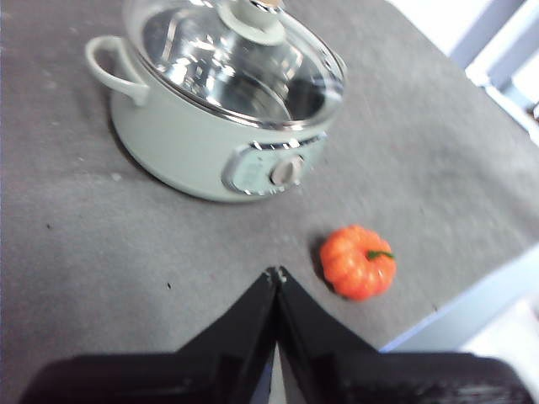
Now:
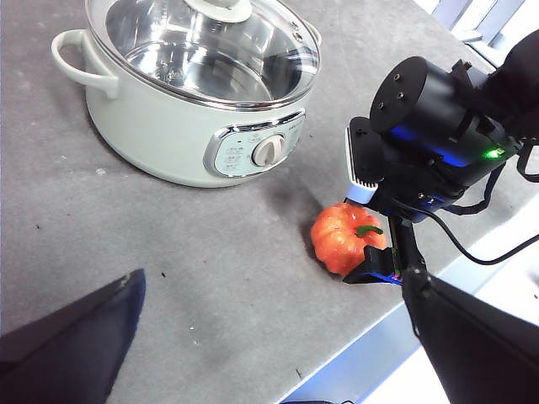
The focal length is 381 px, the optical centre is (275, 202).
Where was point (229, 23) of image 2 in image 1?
[261, 46]
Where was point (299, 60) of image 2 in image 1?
[324, 86]
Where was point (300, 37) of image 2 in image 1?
[328, 64]
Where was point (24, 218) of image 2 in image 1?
[35, 215]
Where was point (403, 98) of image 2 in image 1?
moved
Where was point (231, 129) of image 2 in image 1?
[252, 145]
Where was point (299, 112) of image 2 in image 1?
[320, 136]
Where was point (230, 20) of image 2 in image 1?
[263, 42]
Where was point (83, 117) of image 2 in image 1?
[105, 122]
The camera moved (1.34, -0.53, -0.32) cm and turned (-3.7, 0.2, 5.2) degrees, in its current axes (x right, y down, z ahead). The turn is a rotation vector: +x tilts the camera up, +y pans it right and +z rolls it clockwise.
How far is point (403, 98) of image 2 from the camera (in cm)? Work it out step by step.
In image 1: it moved, so can't triangulate
Depth by eye ≈ 29.3 cm
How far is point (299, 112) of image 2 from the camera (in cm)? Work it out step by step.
In image 1: (320, 136)
Lens distortion: small
With the camera's turn undone = (320, 136) rotated by (3.7, -0.2, -5.2) degrees = (312, 107)
Shift in x = 312 − 299 = 13 px
Pixels from centre = 312 − 275 = 37 px
Depth = (focal length × move right − pixels from centre × move ahead) ÷ shift = (381 × 1.34 − 37 × (-0.32)) ÷ 13 = (510.54 − (-11.84)) ÷ 13 = 522.38 ÷ 13 = 40.2 cm
